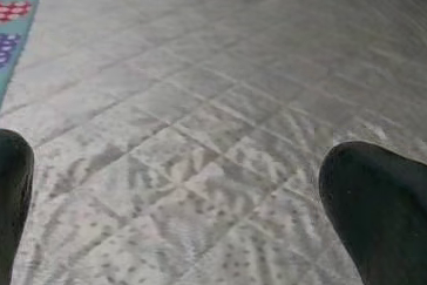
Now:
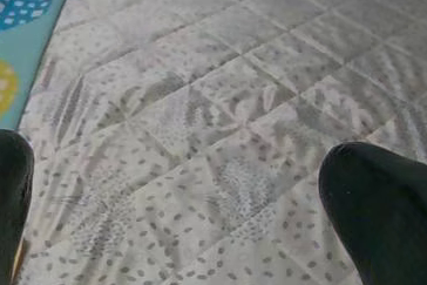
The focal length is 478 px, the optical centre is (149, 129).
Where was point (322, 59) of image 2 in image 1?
[238, 123]
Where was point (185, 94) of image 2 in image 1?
[125, 162]
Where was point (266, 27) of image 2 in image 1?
[189, 99]
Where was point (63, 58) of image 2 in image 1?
hidden
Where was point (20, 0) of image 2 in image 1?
out of view
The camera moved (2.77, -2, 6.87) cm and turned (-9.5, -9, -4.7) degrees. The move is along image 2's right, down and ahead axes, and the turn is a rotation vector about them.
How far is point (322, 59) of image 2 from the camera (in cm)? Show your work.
In image 1: (238, 123)
Lens distortion: small
With the camera's turn undone = (238, 123) rotated by (9.5, 9, 4.7) degrees = (324, 52)
Parallax in y = 52 - 59 = -7 px, too small to triangulate
Depth ≈ 66.9 cm
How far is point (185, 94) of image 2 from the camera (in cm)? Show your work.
In image 1: (125, 162)
Lens distortion: small
With the camera's turn undone = (125, 162) rotated by (9.5, 9, 4.7) degrees = (201, 83)
Parallax in x = 201 - 185 = 16 px
Pixels from centre = 201 - 149 = 52 px
Depth = (focal length × move right - pixels from centre × move ahead) / parallax = (478 × 2.77 - 52 × 6.87) / 16 = (1324.06 - 357.24) / 16 = 966.82 / 16 = 60.4 cm
